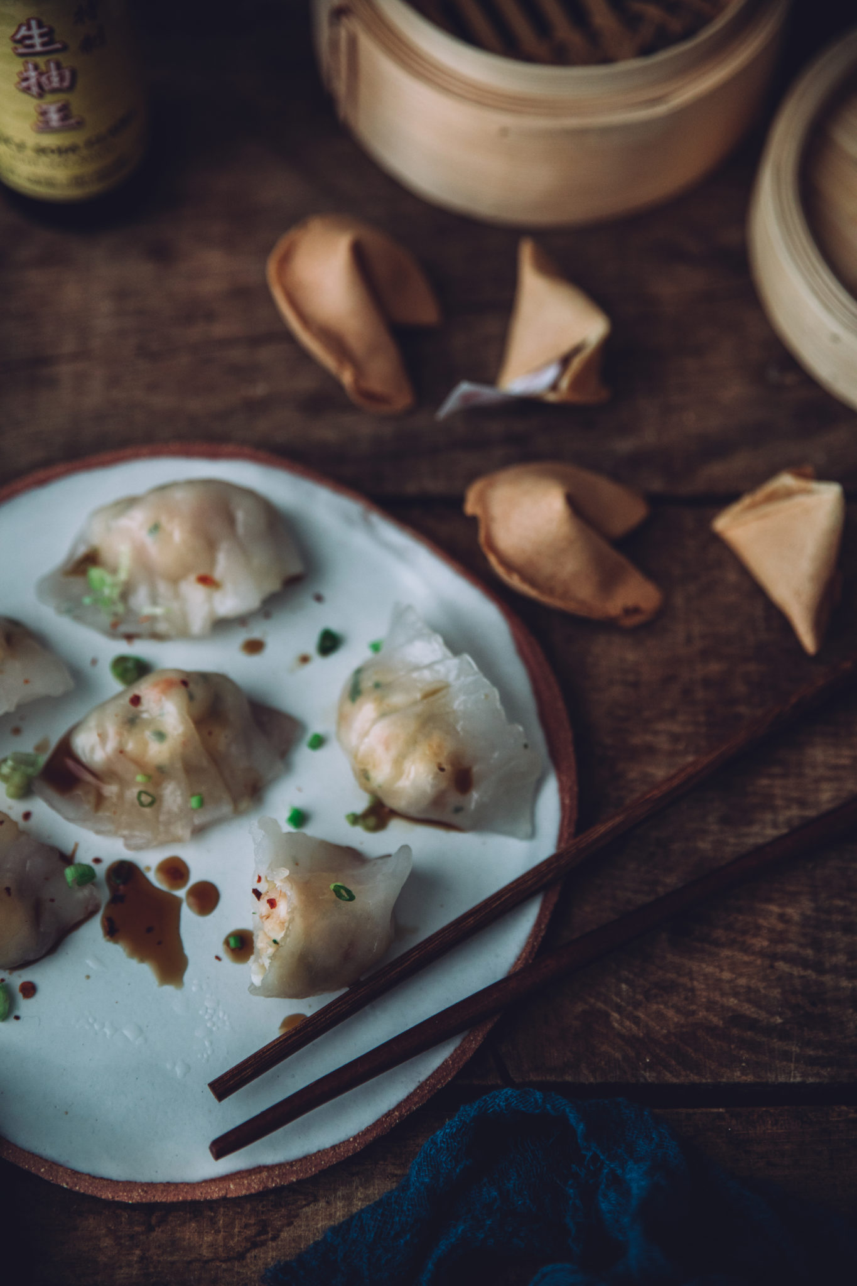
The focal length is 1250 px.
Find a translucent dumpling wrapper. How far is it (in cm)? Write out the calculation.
Position in the image: (174, 561)
Edges: (37, 592), (289, 535)
Size in the image = sqrt((289 - 37)**2 + (592 - 535)**2) = 258 px
Actual size ~ 8.3 cm
Distance = focal length * actual size / size in the image = 1250 * 8.3 / 258 = 40.2 cm
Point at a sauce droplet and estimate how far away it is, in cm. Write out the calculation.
Position in the image: (144, 922)
Edges: (112, 863), (179, 985)
Size in the image = sqrt((179 - 112)**2 + (985 - 863)**2) = 139 px
Actual size ~ 4.1 cm
Distance = focal length * actual size / size in the image = 1250 * 4.1 / 139 = 36.9 cm
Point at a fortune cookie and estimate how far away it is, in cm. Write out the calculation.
Position in the image: (352, 302)
Edges: (309, 220), (406, 408)
Size in the image = sqrt((406 - 309)**2 + (408 - 220)**2) = 212 px
Actual size ~ 7.4 cm
Distance = focal length * actual size / size in the image = 1250 * 7.4 / 212 = 43.6 cm
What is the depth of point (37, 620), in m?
0.402
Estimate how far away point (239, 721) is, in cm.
38.6
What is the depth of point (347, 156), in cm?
47.3
